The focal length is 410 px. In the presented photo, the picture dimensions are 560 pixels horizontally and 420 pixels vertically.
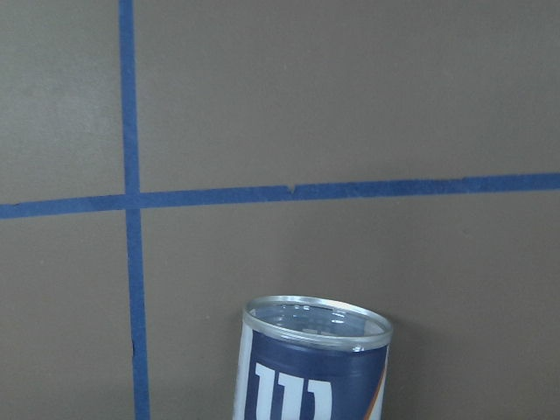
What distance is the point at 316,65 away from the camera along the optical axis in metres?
0.253

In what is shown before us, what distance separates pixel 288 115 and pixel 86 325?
7.44 inches

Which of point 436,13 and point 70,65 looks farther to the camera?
point 70,65

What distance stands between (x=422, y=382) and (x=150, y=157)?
0.219 meters

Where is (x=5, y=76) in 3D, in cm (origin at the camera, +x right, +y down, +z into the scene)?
(-18.6, -9.2, 27.4)

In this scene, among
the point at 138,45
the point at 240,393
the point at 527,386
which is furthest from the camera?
the point at 138,45

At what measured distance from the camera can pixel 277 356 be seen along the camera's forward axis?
0.199 metres

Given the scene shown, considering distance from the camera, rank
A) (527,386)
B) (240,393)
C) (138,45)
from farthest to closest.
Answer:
1. (138,45)
2. (527,386)
3. (240,393)

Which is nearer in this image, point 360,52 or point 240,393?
point 240,393

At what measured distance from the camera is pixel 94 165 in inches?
10.50

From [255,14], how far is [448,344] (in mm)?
236

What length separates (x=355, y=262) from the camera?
24.9cm

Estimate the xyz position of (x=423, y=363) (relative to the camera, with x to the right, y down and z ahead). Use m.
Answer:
(0.086, 0.091, 0.244)

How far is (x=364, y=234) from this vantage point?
248 mm

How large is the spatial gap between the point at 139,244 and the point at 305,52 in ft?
0.530

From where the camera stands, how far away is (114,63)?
0.266 meters

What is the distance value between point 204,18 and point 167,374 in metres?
0.230

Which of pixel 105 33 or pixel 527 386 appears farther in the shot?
pixel 105 33

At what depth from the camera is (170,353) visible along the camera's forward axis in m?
0.260

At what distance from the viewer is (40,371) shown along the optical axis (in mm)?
269

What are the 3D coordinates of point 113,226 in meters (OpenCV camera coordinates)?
(-0.109, 0.009, 0.265)

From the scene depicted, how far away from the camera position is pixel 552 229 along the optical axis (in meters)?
0.237

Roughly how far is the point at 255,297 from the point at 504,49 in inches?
8.35
